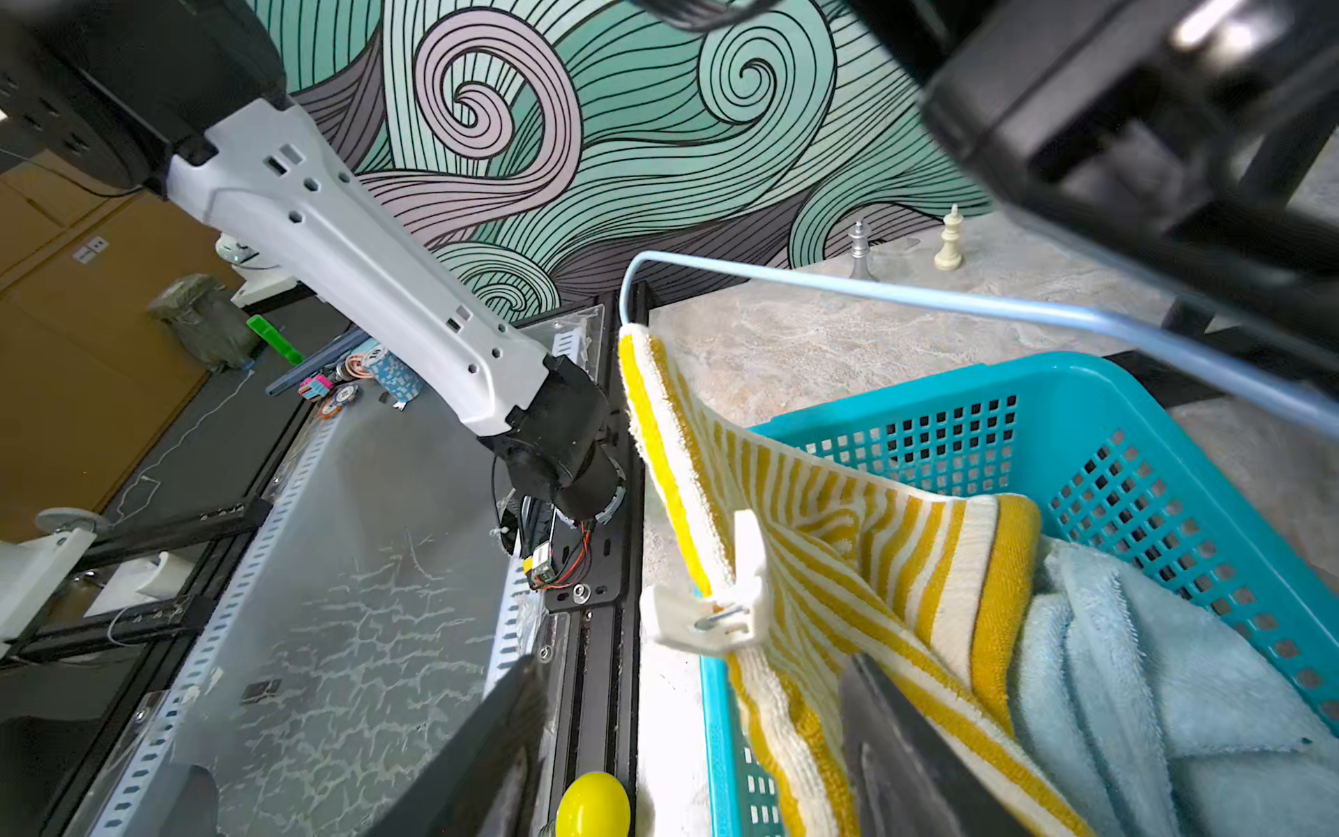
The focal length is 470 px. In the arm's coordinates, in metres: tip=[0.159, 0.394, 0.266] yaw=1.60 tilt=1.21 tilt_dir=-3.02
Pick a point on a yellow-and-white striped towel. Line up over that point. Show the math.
Yellow-and-white striped towel: pixel (899, 570)
Where the gripper would land: (790, 808)
Gap right in the picture ≈ 0.083 m
Gap up in the picture ≈ 0.094 m
Picture right, in the arm's axes = (cos(yaw), sin(yaw)) = (cos(1.60), sin(1.60)) = (-0.029, 1.000)
Picture up, in the arm's axes = (-sin(yaw), cos(yaw)) = (-1.000, -0.029)
Move = gap right * picture right + gap up * picture up = 0.083 * (-0.029, 1.000) + 0.094 * (-1.000, -0.029) = (-0.096, 0.080) m
New position = tip + move = (0.159, 0.394) + (-0.096, 0.080) = (0.063, 0.474) m
Length of the move = sqrt((-0.096)^2 + 0.080^2) = 0.125 m
Lined up before moving (within 0.02 m)? 0.125 >= 0.02, so no
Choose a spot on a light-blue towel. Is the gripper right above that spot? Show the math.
Light-blue towel: pixel (1174, 736)
Where the gripper would land: (790, 808)
Gap right in the picture ≈ 0.159 m
Gap up in the picture ≈ 0.010 m
Picture right, in the arm's axes = (cos(yaw), sin(yaw)) = (cos(1.60), sin(1.60)) = (-0.029, 1.000)
Picture up, in the arm's axes = (-sin(yaw), cos(yaw)) = (-1.000, -0.029)
Move = gap right * picture right + gap up * picture up = 0.159 * (-0.029, 1.000) + 0.010 * (-1.000, -0.029) = (-0.015, 0.159) m
New position = tip + move = (0.159, 0.394) + (-0.015, 0.159) = (0.144, 0.553) m
Length of the move = sqrt((-0.015)^2 + 0.159^2) = 0.160 m
Lined up (within 0.02 m)? 0.160 >= 0.02, so no
